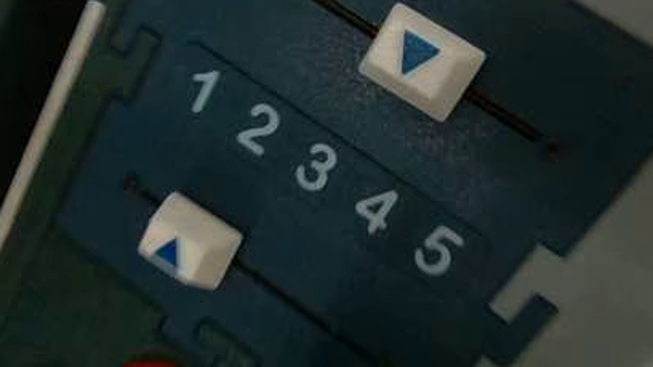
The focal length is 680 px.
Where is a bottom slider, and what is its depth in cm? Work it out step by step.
Location: (192, 241)
Opposite edges: (149, 218), (228, 269)
Size in the image = √((228 − 149)² + (269 − 218)²) = 94 px
Real size ≈ 2.1 cm
Distance from the camera = focal length × real size ÷ size in the image = 680 × 2.1 ÷ 94 = 15.2 cm
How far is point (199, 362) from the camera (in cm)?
16.5
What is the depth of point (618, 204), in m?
0.12
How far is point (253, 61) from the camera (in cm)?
14.2
